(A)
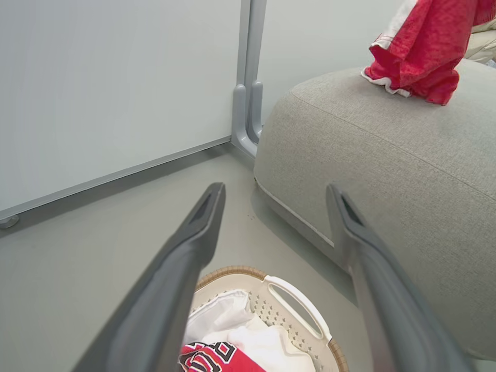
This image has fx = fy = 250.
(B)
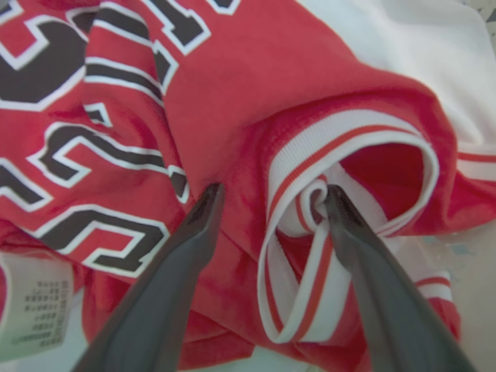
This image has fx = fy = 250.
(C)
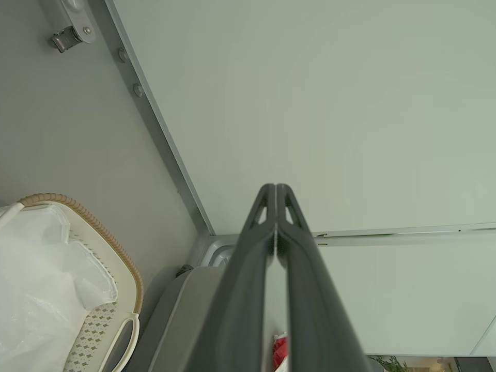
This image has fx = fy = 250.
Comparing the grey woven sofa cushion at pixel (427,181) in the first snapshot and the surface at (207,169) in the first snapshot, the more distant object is the surface at (207,169) in the first snapshot.
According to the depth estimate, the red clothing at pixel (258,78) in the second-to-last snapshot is 8 cm from the camera.
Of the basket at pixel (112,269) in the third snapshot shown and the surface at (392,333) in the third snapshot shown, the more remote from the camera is the surface at (392,333) in the third snapshot shown.
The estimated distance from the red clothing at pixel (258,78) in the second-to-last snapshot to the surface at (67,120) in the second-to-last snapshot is 7 cm.
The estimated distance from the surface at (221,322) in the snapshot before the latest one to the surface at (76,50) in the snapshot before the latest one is 12 cm.
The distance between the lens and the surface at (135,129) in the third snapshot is 72 cm.
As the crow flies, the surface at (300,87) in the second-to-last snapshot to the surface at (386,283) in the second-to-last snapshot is 6 cm.
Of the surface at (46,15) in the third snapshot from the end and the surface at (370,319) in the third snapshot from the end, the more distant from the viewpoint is the surface at (46,15) in the third snapshot from the end.
